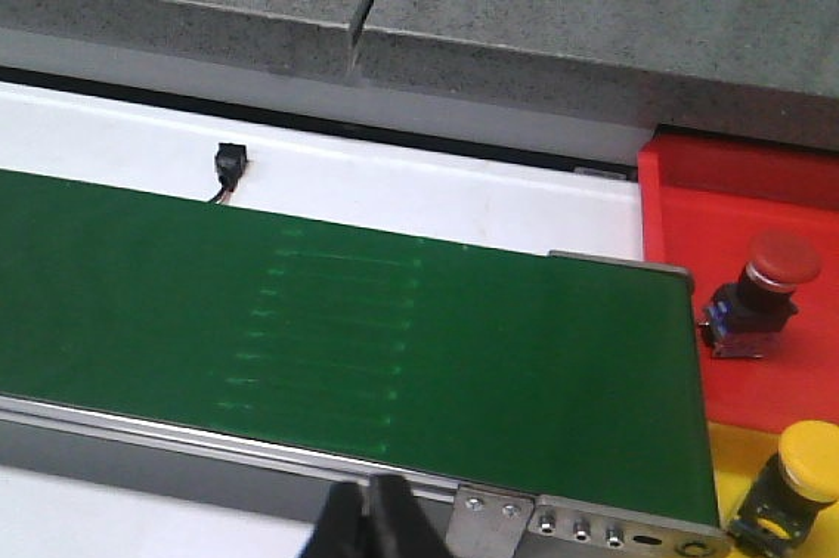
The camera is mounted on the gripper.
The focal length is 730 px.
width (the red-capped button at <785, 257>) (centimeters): 3.6
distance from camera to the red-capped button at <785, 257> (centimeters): 39.5
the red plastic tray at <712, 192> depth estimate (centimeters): 54.6
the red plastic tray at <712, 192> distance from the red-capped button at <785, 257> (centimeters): 16.7
